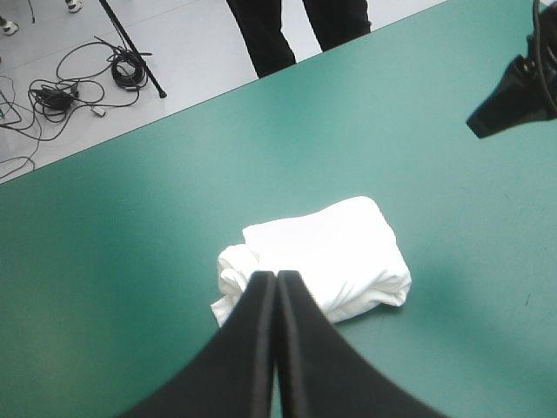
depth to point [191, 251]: 57.5 centimetres
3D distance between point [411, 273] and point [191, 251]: 28.2 centimetres
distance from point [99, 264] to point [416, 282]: 40.8 centimetres
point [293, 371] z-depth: 7.2 centimetres
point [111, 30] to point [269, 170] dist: 198.3 centimetres
